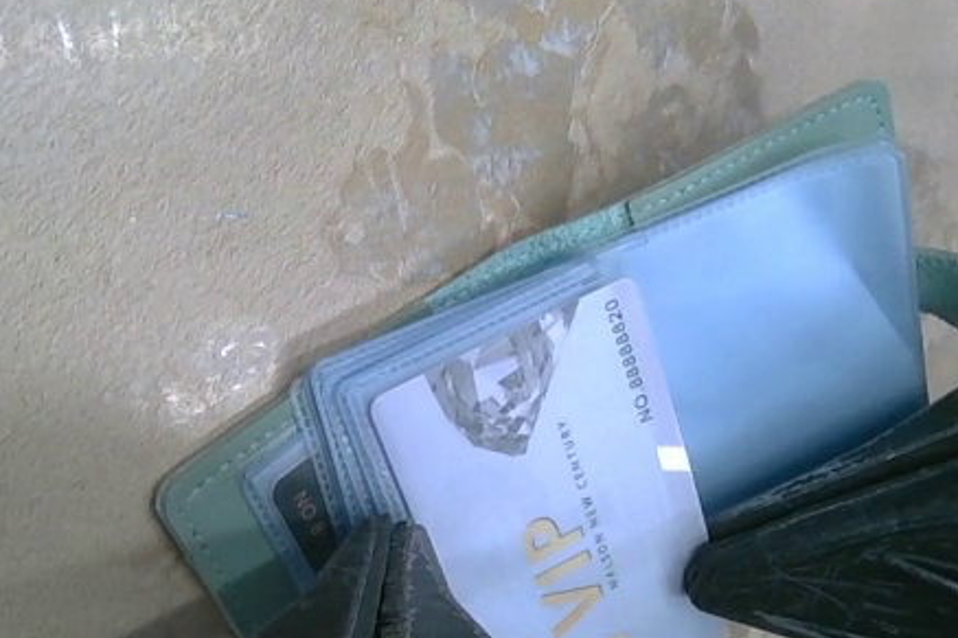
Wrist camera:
**If a robot used the black card at column 303, row 516's position as its estimate of where the silver card at column 531, row 503 is, which way would that estimate be off in the image, right or left?**
Left.

**If the robot grabbed the black card at column 303, row 516 when it meant to grab the silver card at column 531, row 503, did it err to the right or left?**
Left.

